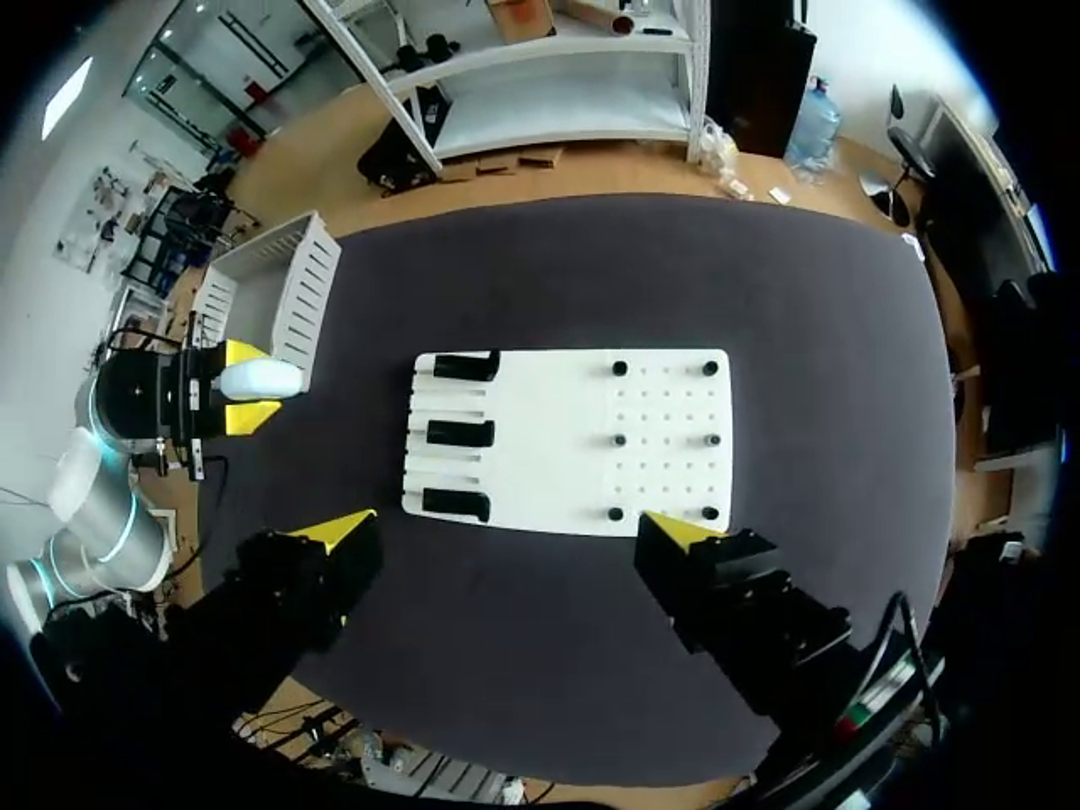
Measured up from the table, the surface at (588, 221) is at 0.0 centimetres.
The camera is 30.5 centimetres above the table.
